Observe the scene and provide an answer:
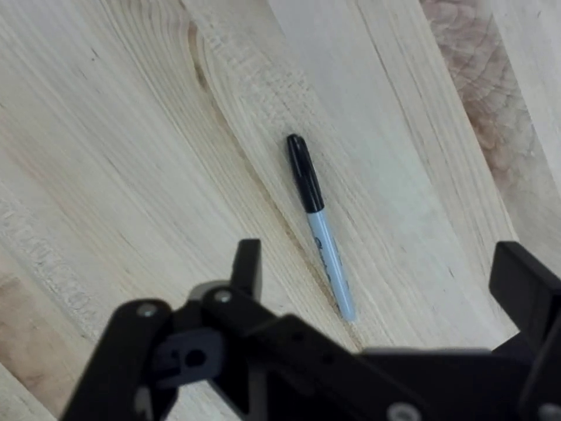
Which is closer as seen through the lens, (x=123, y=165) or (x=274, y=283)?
(x=123, y=165)

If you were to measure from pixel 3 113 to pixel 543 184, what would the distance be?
1.157 feet

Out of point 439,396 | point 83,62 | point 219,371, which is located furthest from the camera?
point 83,62

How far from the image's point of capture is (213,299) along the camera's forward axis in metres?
0.11

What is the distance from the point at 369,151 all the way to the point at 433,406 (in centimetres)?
21.7

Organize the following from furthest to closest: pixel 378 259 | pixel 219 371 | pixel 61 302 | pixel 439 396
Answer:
pixel 378 259, pixel 61 302, pixel 219 371, pixel 439 396

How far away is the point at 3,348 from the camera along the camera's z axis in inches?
10.67

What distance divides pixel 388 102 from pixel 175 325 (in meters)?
0.21

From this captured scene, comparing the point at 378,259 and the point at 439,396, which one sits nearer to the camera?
the point at 439,396

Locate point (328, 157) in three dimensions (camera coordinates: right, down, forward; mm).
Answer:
(31, -34, 277)

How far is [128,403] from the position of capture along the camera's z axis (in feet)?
0.26

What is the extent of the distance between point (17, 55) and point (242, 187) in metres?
0.14

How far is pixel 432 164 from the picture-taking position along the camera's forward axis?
0.951 feet

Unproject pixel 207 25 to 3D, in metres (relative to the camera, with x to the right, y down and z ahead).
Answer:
(-0.042, -0.106, 0.248)

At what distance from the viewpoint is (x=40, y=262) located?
10.35 inches

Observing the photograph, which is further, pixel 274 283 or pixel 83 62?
pixel 274 283

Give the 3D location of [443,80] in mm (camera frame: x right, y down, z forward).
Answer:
(107, -85, 278)

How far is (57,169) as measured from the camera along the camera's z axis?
0.828 feet

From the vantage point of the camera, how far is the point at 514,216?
31.0 centimetres

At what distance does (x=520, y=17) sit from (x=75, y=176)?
0.30 meters

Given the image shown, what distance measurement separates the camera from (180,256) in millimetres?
276

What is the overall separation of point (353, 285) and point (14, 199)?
0.22m

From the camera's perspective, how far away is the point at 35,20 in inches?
9.21
